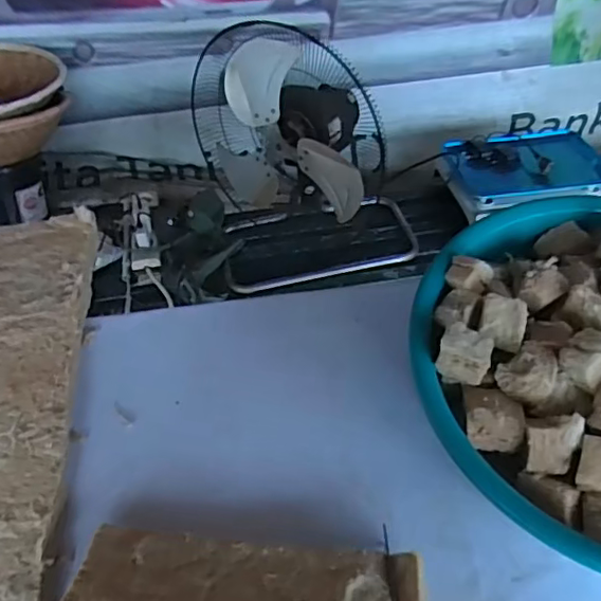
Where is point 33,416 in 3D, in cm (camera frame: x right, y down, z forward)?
(-25.3, 11.0, 57.9)

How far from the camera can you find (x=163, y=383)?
631 mm

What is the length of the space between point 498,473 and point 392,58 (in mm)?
1287

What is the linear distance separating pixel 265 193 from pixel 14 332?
0.676 meters

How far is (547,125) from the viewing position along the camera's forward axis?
63.76 inches

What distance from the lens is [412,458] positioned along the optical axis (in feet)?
1.842

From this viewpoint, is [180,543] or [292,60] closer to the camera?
[180,543]

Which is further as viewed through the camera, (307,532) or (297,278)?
(297,278)

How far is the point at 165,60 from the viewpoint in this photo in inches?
57.30

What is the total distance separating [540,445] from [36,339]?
1.626 feet

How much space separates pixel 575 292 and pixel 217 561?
364 mm

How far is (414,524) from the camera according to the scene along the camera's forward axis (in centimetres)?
52.7

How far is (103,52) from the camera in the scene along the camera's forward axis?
4.743 feet

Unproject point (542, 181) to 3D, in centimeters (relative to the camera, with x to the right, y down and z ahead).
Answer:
(52.6, -25.9, 132.9)

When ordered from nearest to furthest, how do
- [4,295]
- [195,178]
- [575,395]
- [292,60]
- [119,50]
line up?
[575,395], [4,295], [292,60], [119,50], [195,178]

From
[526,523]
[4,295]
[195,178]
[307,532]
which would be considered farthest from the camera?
[195,178]

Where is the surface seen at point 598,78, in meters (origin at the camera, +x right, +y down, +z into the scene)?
(0.765, -0.569, 1.568)

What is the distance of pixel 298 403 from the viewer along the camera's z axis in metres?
0.615

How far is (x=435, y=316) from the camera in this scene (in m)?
0.523

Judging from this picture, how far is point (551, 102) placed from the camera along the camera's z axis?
1594mm

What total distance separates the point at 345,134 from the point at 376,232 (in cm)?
25.3

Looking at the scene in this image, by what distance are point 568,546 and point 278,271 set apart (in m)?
0.987
